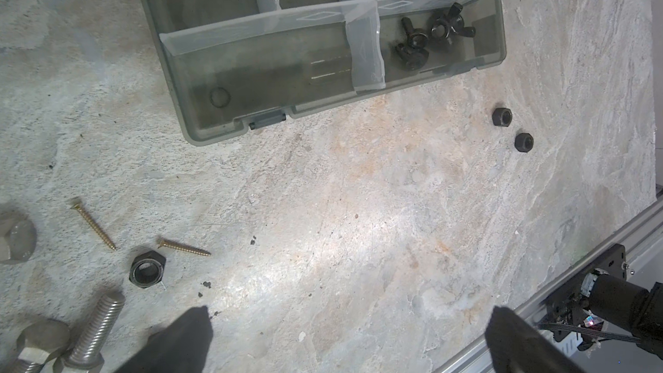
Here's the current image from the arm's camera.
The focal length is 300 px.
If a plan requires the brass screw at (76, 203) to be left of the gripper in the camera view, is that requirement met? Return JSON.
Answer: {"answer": "yes"}
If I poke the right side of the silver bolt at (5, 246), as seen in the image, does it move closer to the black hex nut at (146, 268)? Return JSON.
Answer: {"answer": "no"}
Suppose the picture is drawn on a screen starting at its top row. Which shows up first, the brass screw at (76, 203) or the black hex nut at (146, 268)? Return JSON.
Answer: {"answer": "the brass screw"}
